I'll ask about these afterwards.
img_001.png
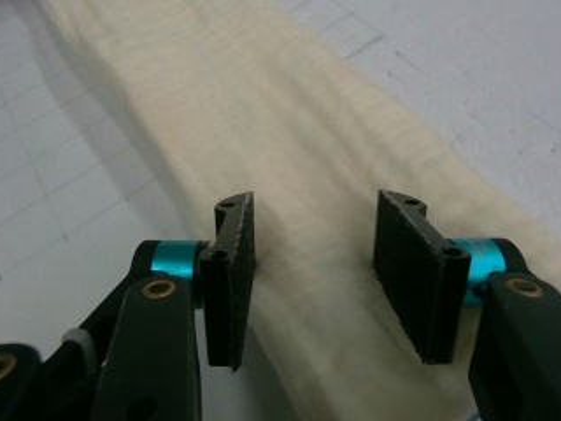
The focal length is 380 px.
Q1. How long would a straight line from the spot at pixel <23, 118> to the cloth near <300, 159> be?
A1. approx. 4.7 in

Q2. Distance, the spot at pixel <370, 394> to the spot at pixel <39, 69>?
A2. approx. 7.4 in

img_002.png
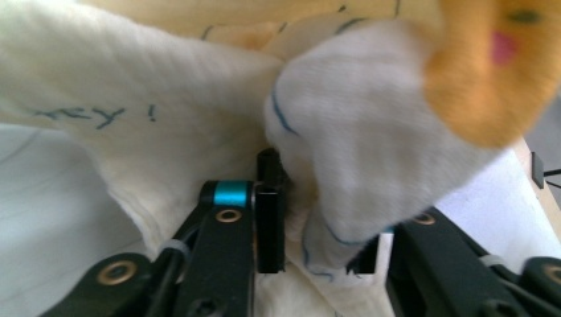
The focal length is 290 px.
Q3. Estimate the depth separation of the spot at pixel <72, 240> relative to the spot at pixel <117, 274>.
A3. approx. 1.2 in

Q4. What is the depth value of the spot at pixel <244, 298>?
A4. approx. 1.9 in

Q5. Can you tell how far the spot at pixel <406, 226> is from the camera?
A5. approx. 2.7 in

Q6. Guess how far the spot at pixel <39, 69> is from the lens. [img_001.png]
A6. approx. 6.7 in

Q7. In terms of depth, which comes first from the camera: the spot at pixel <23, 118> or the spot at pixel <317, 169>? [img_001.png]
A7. the spot at pixel <317, 169>

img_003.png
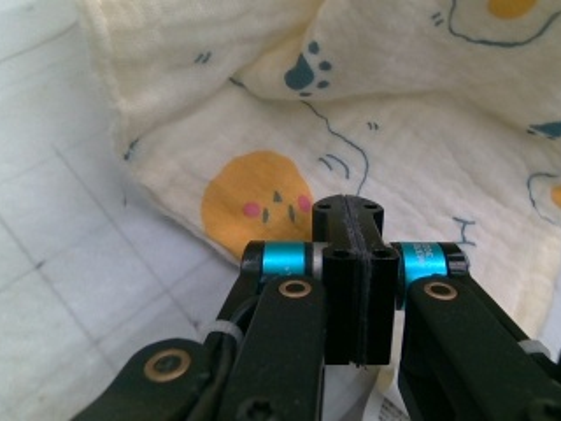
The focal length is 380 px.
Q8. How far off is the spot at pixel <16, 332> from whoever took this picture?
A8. approx. 3.6 in

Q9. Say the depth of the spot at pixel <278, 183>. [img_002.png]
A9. approx. 3.1 in

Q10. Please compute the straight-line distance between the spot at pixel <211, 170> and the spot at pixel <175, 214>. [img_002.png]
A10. approx. 0.7 in

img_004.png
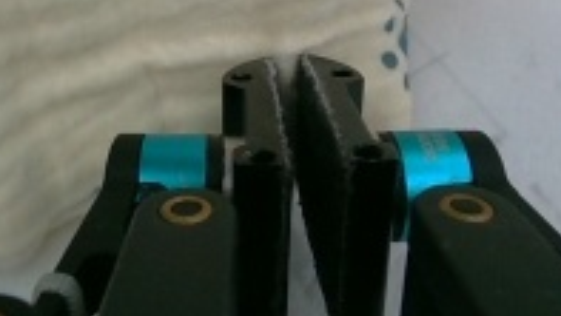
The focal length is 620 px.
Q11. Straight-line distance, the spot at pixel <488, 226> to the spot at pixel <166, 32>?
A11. approx. 2.3 in

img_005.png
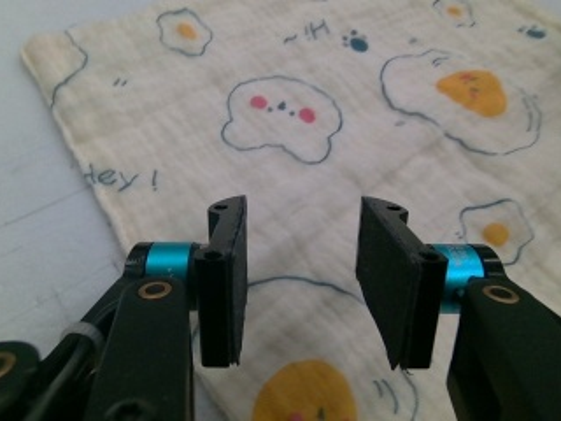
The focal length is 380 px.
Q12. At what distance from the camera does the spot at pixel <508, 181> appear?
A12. approx. 7.0 in

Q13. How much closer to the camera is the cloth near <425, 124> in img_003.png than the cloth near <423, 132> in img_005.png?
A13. 2.7 in

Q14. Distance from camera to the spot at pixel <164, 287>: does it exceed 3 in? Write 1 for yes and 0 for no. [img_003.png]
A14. 1

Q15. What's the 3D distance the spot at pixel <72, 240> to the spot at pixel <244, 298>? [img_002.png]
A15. approx. 2.6 in

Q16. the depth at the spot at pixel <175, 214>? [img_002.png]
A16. approx. 3.3 in

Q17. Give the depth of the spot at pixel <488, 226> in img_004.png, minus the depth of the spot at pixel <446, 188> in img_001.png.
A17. -1.6 in

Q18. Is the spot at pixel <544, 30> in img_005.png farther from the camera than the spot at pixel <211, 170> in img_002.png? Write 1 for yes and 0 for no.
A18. 1

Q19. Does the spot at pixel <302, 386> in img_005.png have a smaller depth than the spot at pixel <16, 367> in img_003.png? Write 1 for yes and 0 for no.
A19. 0

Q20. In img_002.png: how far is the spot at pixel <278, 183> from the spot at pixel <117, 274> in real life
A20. approx. 1.6 in

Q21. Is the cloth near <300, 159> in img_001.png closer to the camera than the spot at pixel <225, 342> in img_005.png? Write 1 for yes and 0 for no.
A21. 0

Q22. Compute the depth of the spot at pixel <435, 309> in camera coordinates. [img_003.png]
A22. approx. 2.5 in

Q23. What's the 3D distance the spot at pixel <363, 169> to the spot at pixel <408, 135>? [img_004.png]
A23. approx. 0.4 in

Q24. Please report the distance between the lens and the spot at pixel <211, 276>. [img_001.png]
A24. approx. 2.7 in

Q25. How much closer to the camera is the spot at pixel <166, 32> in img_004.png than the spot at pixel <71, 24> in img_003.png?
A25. 0.9 in

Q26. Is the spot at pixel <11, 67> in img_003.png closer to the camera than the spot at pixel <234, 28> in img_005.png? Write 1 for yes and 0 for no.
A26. 1

